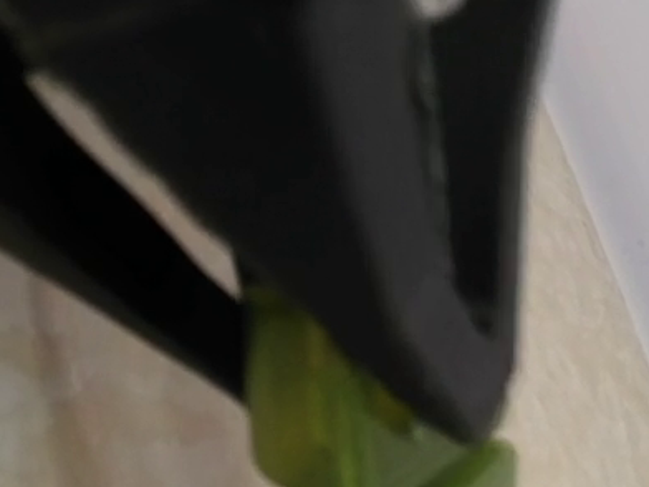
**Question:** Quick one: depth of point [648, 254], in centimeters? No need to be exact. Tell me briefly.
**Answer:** Point [648, 254] sits 55 cm from the camera.

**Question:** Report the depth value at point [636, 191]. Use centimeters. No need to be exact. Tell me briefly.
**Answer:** Point [636, 191] is at a depth of 56 cm.

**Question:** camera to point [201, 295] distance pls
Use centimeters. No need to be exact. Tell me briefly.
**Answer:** From the viewpoint of this photo, point [201, 295] is 10 cm away.

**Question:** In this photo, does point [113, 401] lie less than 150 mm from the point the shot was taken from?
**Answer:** Nope.

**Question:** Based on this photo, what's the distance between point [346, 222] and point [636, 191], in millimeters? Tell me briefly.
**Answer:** As the crow flies, point [346, 222] to point [636, 191] is 543 mm.

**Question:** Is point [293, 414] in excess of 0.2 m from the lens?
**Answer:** Nope.

